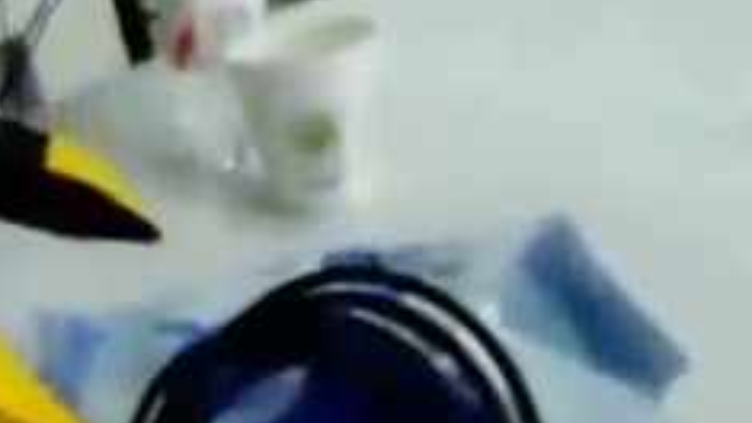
1. How wide does the cup measure?
about 2.2 inches
2. Compute the depth of the cup in camera coordinates.
about 10.7 inches
